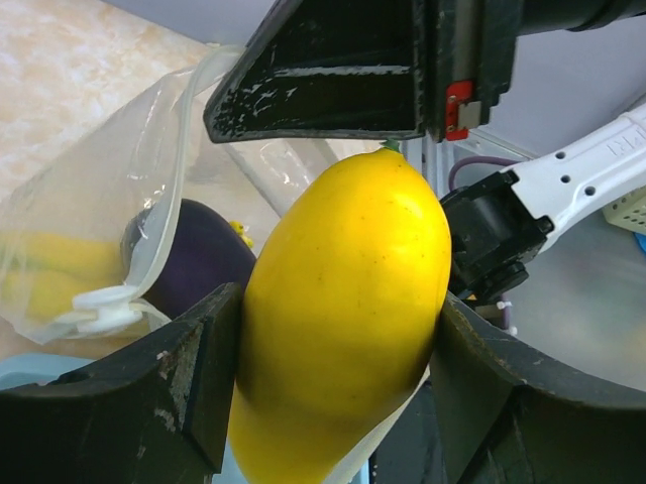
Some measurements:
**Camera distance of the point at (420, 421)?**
37.3 centimetres.

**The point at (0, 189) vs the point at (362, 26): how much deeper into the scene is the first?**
21.3 centimetres.

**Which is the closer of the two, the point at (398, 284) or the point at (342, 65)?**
The point at (398, 284).

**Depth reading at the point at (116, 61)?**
47.2 centimetres.

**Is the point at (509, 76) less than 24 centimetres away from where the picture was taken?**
Yes.

